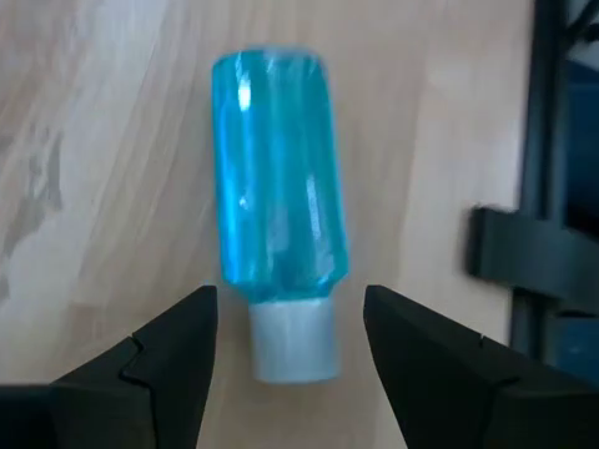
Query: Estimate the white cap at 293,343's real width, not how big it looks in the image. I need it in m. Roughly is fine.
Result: 0.02
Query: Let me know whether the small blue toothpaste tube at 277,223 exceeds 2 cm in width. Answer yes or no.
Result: yes
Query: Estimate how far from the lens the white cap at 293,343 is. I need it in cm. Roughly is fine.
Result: 10
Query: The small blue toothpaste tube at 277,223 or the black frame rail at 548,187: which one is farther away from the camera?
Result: black frame rail
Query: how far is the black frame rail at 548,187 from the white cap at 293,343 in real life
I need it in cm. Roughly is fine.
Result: 13
